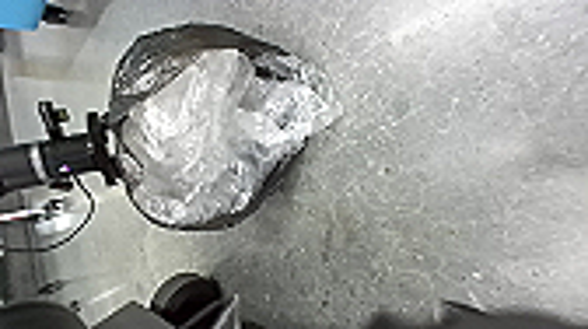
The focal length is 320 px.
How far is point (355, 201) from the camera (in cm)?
42.5
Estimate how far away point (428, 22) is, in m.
0.343
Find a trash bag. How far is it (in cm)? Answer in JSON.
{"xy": [222, 103], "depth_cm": 35.2}
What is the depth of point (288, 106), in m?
0.401
